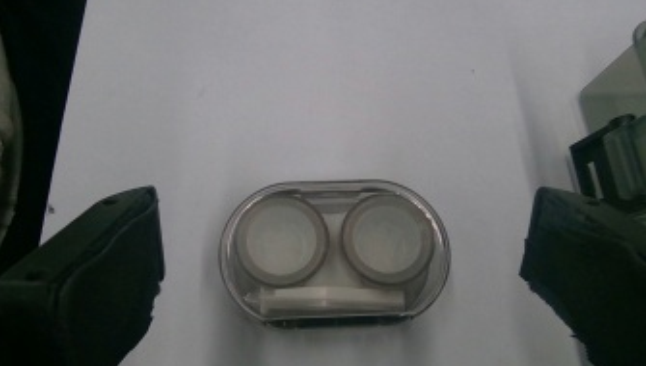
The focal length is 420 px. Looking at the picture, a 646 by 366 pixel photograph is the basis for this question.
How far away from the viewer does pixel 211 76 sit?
153 mm

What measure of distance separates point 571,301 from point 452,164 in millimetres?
70

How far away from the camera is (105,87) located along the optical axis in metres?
0.150

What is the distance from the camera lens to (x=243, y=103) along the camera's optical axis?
150 mm

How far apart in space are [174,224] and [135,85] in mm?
55

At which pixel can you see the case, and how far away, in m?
(334, 253), 0.119 m

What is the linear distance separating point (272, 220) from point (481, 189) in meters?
0.073

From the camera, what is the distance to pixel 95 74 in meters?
0.151

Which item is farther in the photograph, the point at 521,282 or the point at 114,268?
the point at 521,282

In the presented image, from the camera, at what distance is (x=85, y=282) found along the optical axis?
0.063 meters

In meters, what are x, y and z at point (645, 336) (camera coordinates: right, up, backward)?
(0.049, -0.023, -0.066)

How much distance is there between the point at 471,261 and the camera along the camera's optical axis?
13.6 centimetres

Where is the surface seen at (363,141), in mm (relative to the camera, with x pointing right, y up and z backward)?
(14, 15, -148)

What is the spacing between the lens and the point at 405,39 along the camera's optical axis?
162 mm

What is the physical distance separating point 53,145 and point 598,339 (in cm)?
23.0

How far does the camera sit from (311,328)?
0.127 meters

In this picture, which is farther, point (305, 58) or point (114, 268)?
point (305, 58)

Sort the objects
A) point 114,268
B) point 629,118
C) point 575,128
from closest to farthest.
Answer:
1. point 114,268
2. point 629,118
3. point 575,128
